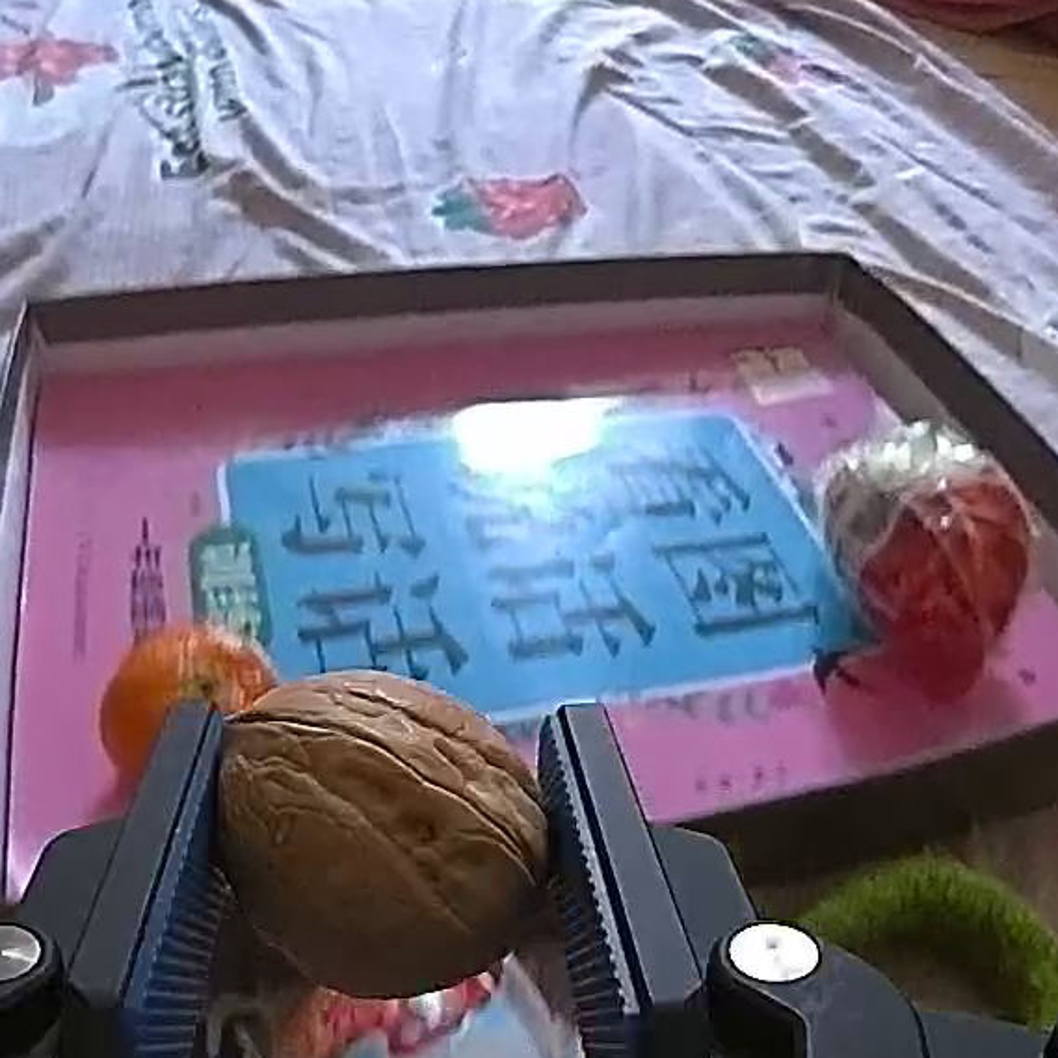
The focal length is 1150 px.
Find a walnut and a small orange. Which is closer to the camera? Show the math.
Walnut: at (380, 820), depth: about 10.0 cm
Small orange: at (194, 661), depth: about 23.5 cm
Comparison: 10.0 < 23.5
Closer to the camera: walnut
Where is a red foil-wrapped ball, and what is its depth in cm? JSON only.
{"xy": [928, 527], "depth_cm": 25.7}
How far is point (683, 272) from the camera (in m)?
0.41
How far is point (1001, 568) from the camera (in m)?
0.25
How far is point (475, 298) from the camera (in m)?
0.40
